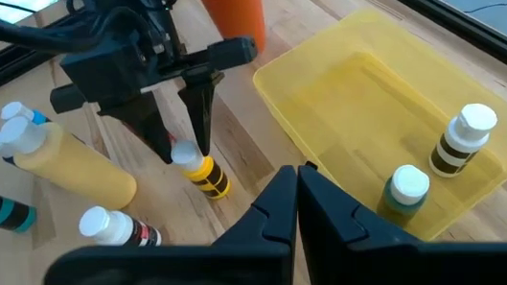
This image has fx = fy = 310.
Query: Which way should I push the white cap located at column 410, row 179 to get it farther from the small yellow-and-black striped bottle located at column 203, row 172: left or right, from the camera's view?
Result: Right.
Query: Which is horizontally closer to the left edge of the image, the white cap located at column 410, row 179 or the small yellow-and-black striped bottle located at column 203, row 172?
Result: The small yellow-and-black striped bottle.
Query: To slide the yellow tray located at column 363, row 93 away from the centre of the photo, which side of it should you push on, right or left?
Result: Left.
